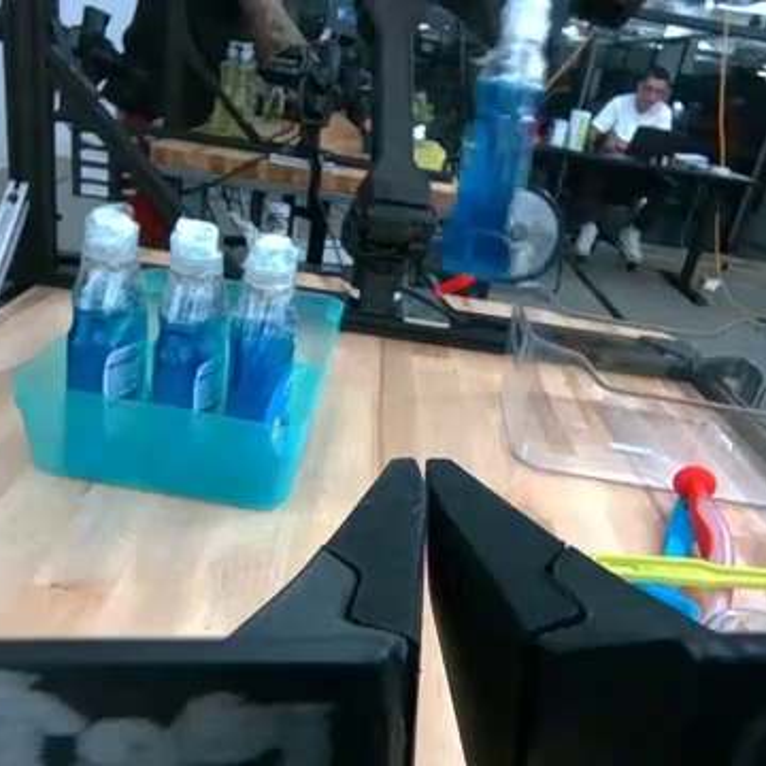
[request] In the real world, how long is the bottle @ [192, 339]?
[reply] 4.4 inches
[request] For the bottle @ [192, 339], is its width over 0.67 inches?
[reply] Yes
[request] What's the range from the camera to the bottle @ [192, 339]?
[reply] 16.0 inches
